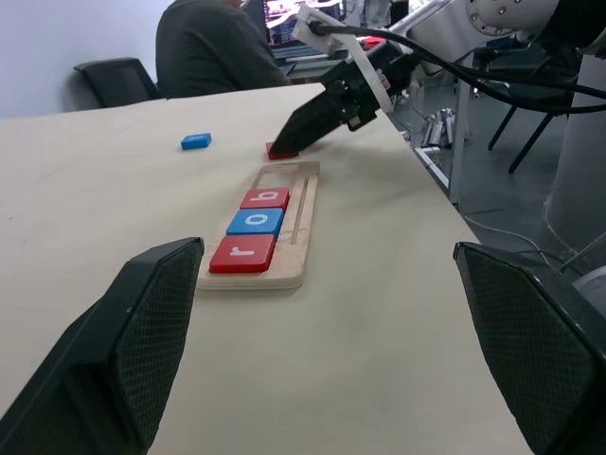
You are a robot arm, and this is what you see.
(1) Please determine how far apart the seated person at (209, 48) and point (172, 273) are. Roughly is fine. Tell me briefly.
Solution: Looks like 1007mm.
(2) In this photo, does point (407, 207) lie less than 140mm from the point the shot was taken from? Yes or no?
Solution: no
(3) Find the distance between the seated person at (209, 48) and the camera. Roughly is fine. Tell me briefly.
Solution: Depth: 944mm.
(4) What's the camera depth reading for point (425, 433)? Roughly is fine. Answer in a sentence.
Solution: The depth is 103mm.
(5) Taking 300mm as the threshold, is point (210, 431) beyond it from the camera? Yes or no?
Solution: no
